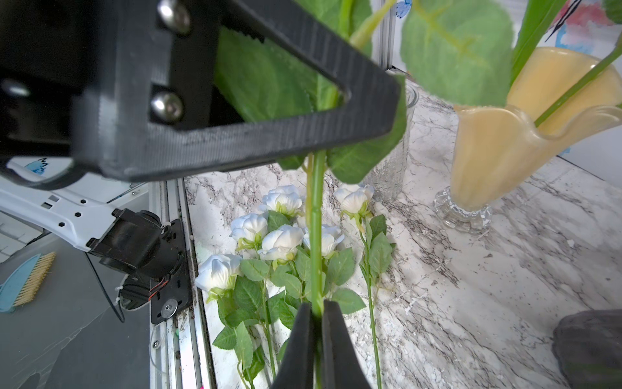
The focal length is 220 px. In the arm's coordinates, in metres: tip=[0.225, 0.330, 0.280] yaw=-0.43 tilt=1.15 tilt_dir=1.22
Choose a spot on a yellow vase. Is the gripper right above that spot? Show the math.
Yellow vase: at (502, 149)
Where the gripper would land: (348, 362)
Error right in the image ≈ 0.186 m
Error up in the image ≈ 0.158 m
Image right, in the arm's axes = (cos(yaw), sin(yaw)) = (cos(-0.43), sin(-0.43)) = (0.909, -0.417)
Image up, in the arm's axes = (-sin(yaw), cos(yaw)) = (0.417, 0.909)
Move = error right · image right + error up · image up = 0.186 · (0.909, -0.417) + 0.158 · (0.417, 0.909) = (0.235, 0.066) m
Target = tip + move = (0.225, 0.330) + (0.235, 0.066) = (0.460, 0.396) m
Length of the move = √(0.235² + 0.066²) = 0.244 m
Lined up (within 0.02 m)? 0.244 ≥ 0.02, so no
